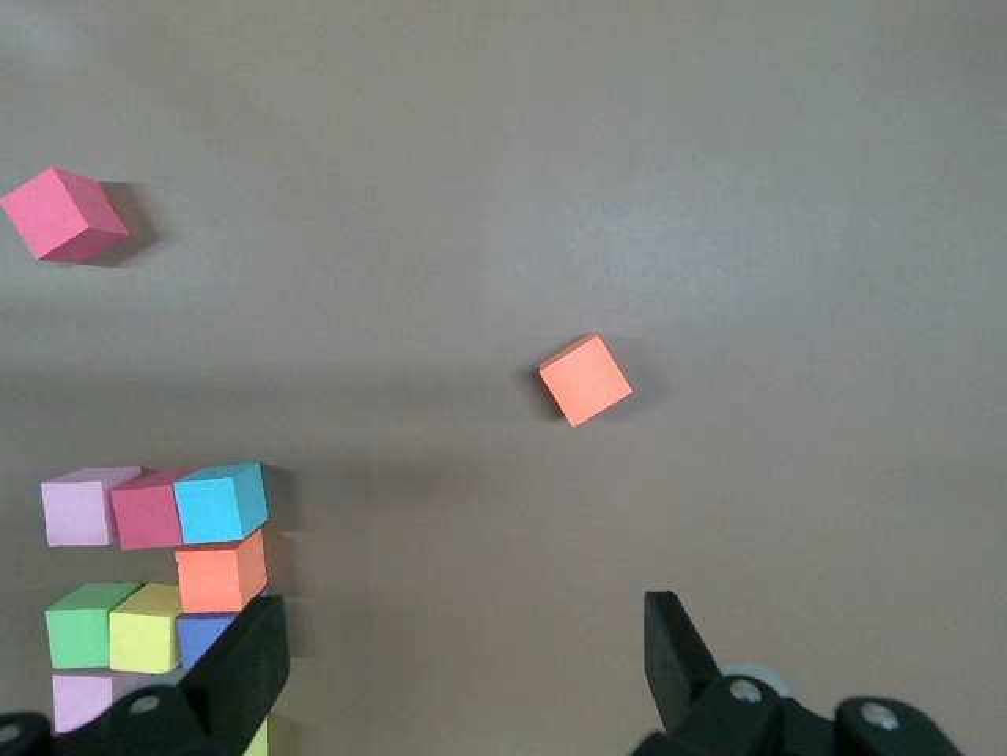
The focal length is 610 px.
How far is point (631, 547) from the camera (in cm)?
62.0
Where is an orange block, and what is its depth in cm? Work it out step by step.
Position in the image: (586, 381)
Edge pixels: (565, 348), (602, 408)
Size in pixels = √((602 − 565)² + (408 − 348)²) = 70 px
Actual size ≈ 6.3 cm
Depth = focal length × actual size ÷ size in pixels = 610 × 6.3 ÷ 70 = 54.9 cm
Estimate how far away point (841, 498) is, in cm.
60.5
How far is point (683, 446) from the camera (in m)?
0.605
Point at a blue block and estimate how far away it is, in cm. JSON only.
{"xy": [222, 500], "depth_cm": 56.6}
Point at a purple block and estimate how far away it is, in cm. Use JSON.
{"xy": [74, 500], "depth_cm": 55.5}
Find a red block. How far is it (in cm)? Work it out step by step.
Position in the image: (145, 504)
Edge pixels: (150, 474), (155, 546)
Size in pixels = √((155 − 150)² + (546 − 474)²) = 72 px
Actual size ≈ 6.9 cm
Depth = focal length × actual size ÷ size in pixels = 610 × 6.9 ÷ 72 = 58.5 cm
